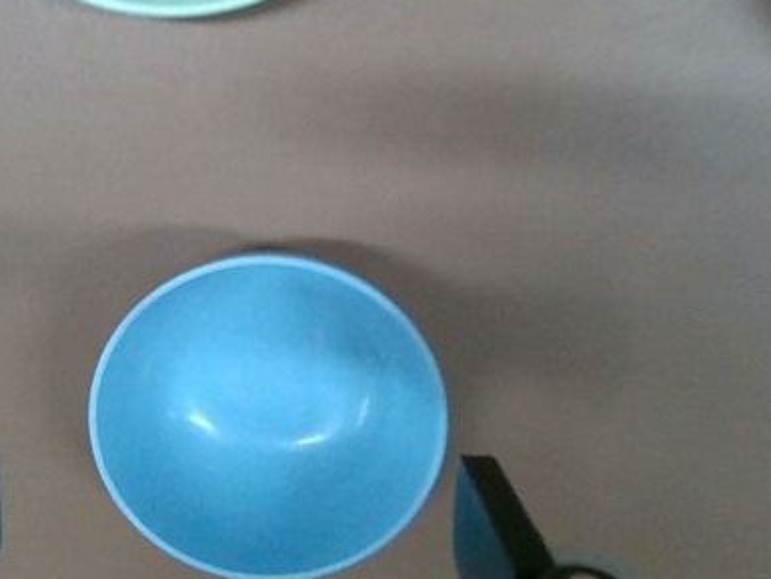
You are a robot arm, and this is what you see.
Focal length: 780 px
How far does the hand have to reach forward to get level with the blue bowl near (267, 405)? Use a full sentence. Only counting the approach direction, the blue bowl is forward of the fingertip plane by 173 millimetres.
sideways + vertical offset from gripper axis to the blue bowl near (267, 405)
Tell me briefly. Move 6 millimetres to the right and 42 millimetres down.
